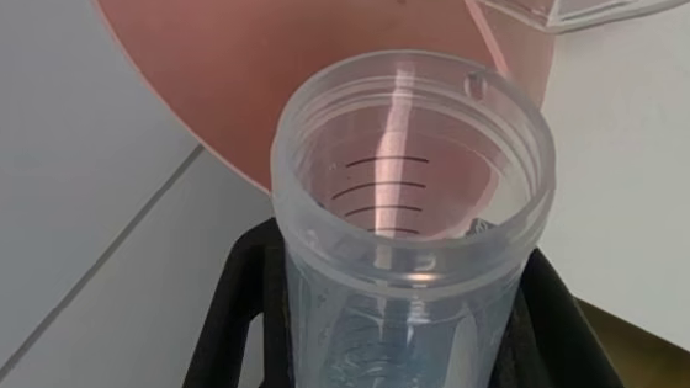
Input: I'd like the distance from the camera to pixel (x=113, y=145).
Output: 397 millimeters from the camera.
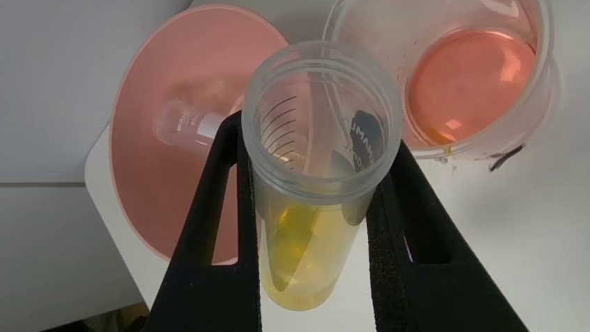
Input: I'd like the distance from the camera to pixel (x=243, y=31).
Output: 259 millimeters from the camera.
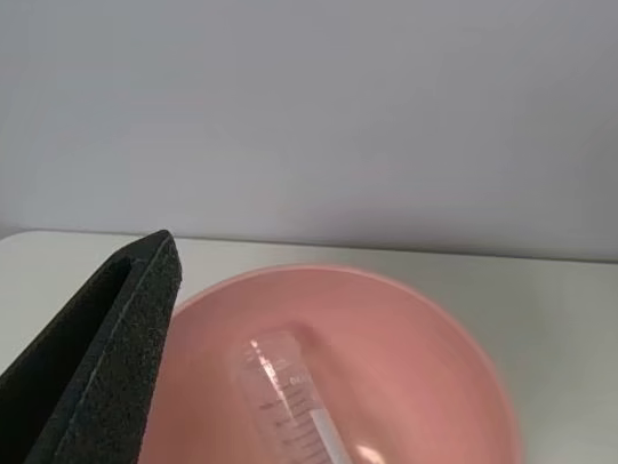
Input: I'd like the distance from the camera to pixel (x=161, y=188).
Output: 370 millimeters from the camera.
